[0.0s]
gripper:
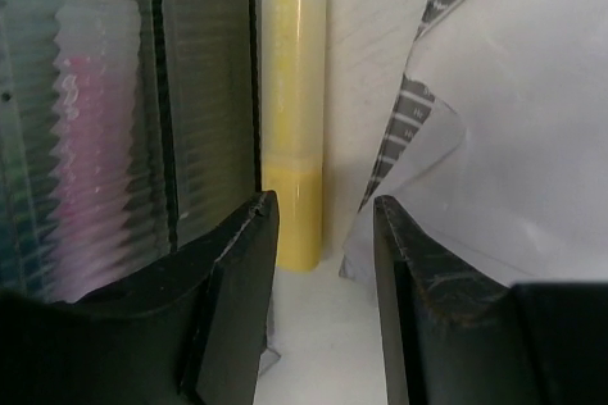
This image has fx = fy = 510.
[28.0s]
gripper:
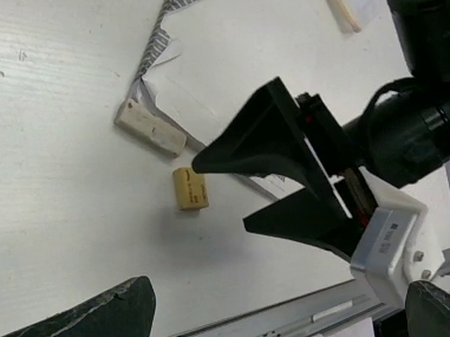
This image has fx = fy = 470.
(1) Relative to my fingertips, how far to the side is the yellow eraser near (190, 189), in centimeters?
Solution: Should be 7.8 centimeters to the left.
